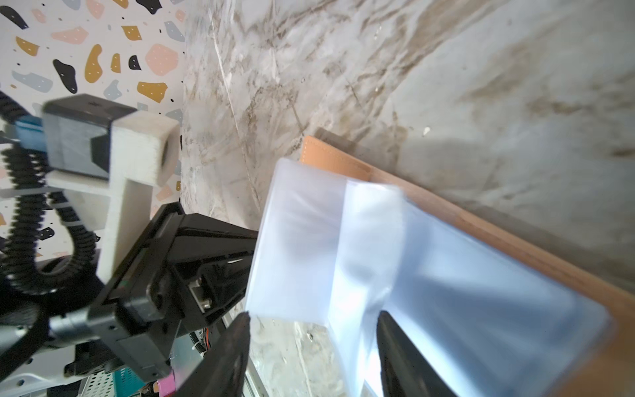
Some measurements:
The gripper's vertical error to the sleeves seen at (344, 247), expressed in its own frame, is 2.4 cm up.
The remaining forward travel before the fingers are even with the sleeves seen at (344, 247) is 1.9 cm.
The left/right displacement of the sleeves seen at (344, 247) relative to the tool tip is 1.3 cm to the right.
